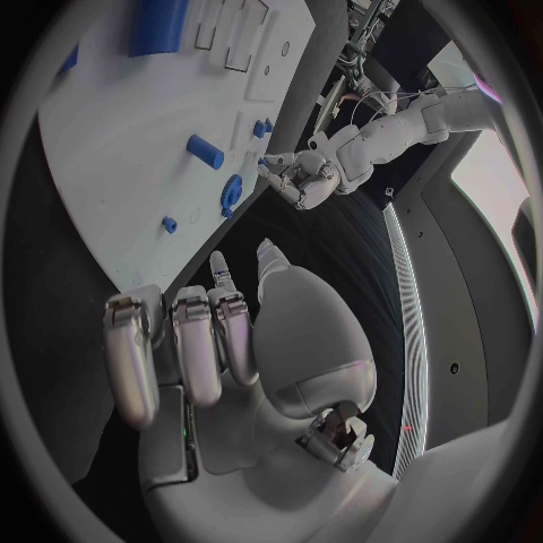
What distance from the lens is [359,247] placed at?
1.456 m

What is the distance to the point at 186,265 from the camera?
27.9 centimetres

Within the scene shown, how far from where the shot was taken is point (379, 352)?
94.3 cm

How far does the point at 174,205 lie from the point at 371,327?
1.346 m

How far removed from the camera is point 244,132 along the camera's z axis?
8.19 inches

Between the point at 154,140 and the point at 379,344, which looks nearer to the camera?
the point at 154,140

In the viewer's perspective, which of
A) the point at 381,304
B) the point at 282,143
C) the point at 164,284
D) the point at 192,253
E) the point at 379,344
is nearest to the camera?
the point at 164,284

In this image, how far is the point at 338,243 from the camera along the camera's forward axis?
1287 mm

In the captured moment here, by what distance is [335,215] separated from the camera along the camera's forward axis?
4.952ft

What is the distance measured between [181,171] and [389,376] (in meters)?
1.520

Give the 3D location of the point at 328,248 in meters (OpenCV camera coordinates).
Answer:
(0.501, -0.151, 1.181)

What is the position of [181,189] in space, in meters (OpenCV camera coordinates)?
(-0.099, -0.076, 0.150)

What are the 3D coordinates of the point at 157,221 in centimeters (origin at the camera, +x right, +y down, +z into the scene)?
(-11.9, -4.3, 13.6)

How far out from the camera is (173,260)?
0.696 feet

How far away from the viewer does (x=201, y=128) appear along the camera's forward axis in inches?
4.94

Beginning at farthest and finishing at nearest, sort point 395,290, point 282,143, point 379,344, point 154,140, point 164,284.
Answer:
point 395,290
point 379,344
point 282,143
point 164,284
point 154,140

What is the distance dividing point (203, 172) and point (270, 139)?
0.262 m

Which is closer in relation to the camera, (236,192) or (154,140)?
(154,140)

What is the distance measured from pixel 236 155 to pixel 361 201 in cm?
276.2

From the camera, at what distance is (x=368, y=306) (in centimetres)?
110.8

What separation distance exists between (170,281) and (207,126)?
201 mm

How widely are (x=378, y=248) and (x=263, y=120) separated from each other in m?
2.126

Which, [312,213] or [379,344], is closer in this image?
[379,344]
